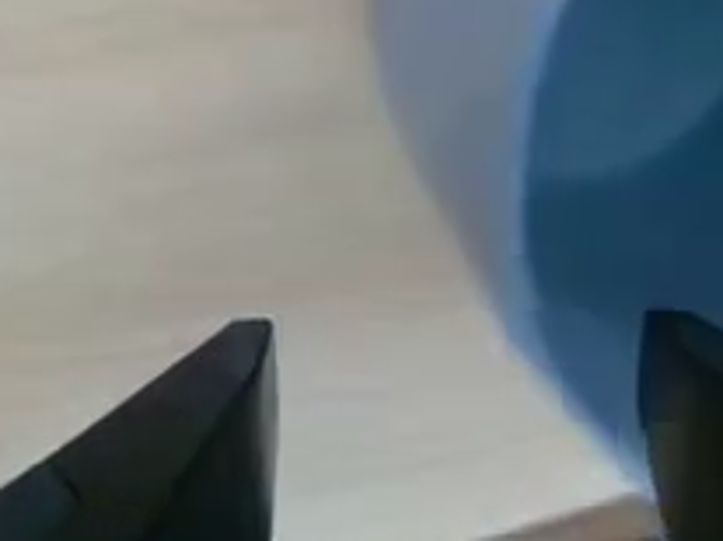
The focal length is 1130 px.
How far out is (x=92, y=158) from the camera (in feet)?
0.78

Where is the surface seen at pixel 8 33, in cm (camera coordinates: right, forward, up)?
(-7.1, 22.4, 4.8)

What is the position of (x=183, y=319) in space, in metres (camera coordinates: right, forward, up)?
(-0.040, 0.258, -0.010)

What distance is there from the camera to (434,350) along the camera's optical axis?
0.905 feet

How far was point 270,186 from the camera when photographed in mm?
250

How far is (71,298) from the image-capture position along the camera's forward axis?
0.820ft

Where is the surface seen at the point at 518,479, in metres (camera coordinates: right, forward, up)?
(0.040, 0.297, -0.053)

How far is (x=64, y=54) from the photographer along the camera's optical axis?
0.23m

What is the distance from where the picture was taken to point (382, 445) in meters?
0.28

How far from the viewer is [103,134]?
0.778 ft

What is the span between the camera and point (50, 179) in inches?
9.38

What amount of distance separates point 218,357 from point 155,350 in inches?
6.54

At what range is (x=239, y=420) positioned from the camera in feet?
0.28
